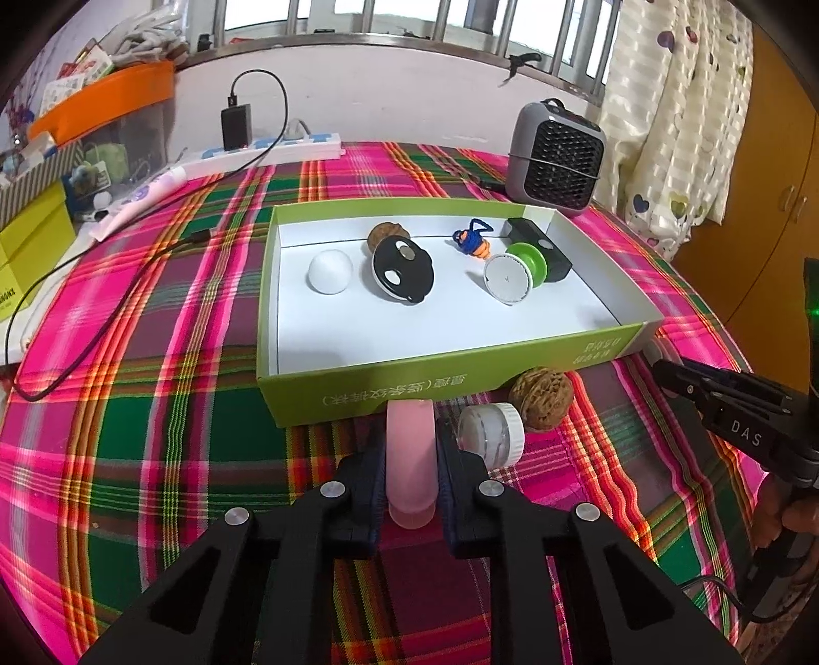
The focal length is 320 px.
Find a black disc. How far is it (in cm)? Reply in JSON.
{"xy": [403, 272], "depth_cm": 17.7}
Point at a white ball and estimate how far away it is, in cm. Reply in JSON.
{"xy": [331, 270], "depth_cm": 16.9}
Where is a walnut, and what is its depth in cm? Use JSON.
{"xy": [542, 399], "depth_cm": 12.4}
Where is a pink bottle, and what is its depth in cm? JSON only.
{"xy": [411, 460], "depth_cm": 10.2}
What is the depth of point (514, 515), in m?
0.07
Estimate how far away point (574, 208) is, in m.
0.32
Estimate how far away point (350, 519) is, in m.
0.07
